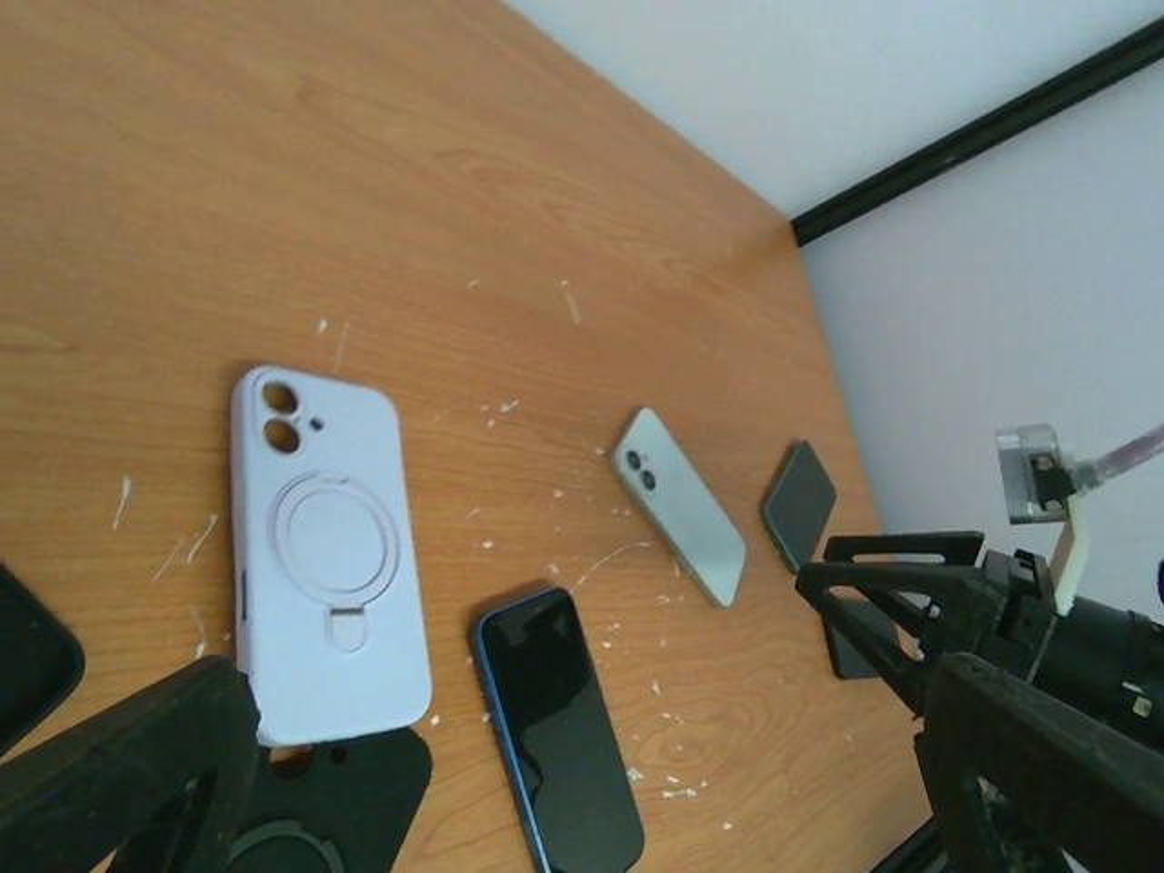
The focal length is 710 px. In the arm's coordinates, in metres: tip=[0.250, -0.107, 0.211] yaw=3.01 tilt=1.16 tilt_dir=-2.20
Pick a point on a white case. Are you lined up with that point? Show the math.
White case: at (330, 619)
Going straight down, the gripper lands at: (92, 770)
Offset right in the image ≈ 0.059 m
Offset up in the image ≈ 0.054 m
Image right, in the arm's axes = (cos(yaw), sin(yaw)) = (cos(3.01), sin(3.01)) = (-0.991, 0.131)
Image up, in the arm's axes = (-sin(yaw), cos(yaw)) = (-0.131, -0.991)
Move = offset right × image right + offset up × image up = 0.059 × (-0.991, 0.131) + 0.054 × (-0.131, -0.991) = (-0.066, -0.046) m
Target = tip + move = (0.250, -0.107) + (-0.066, -0.046) = (0.184, -0.153) m
Distance to move = √((-0.066)² + (-0.046)²) = 0.080 m
Lined up (within 0.02 m)? 0.080 ≥ 0.02, so no
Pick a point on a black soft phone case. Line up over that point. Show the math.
Black soft phone case: at (42, 659)
Going straight down, the gripper lands at: (92, 770)
Offset right in the image ≈ -0.023 m
Offset up in the image ≈ 0.029 m
Image right, in the arm's axes = (cos(yaw), sin(yaw)) = (cos(3.01), sin(3.01)) = (-0.991, 0.131)
Image up, in the arm's axes = (-sin(yaw), cos(yaw)) = (-0.131, -0.991)
Move = offset right × image right + offset up × image up = -0.023 × (-0.991, 0.131) + 0.029 × (-0.131, -0.991) = (0.019, -0.032) m
Target = tip + move = (0.250, -0.107) + (0.019, -0.032) = (0.269, -0.139) m
Distance to move = √(0.019² + (-0.032)²) = 0.037 m
Lined up before moving (within 0.02 m)? 0.037 ≥ 0.02, so no
